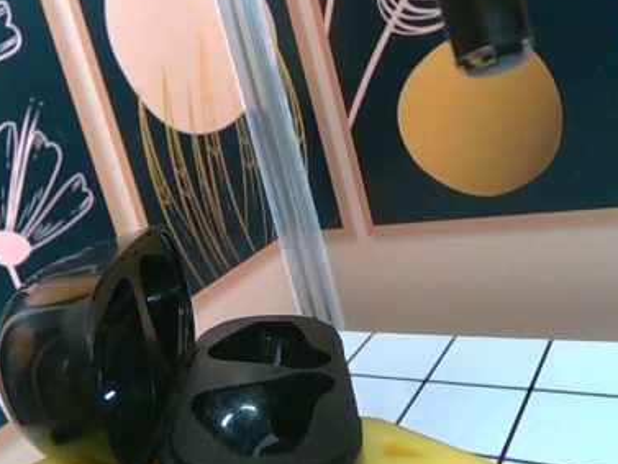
Between the black charging case near <263, 432> and the surface at <166, 166>, the greater distance from the camera belongs to the surface at <166, 166>.
The distance between the lens and the surface at <559, 217> is 706 mm.
The distance from the surface at <533, 343> to the surface at <559, 217> is 137 mm.
Of the surface at <49, 386> and the surface at <533, 343>, the one nearer the lens is the surface at <49, 386>.
Measured point to point, the surface at <551, 177> and the black charging case near <263, 432> are 681 mm apart.
The segment joining the surface at <53, 174> and the surface at <166, 166> has a length of 145 mm.
Measured from the camera, the surface at <182, 223> is 711 mm away.
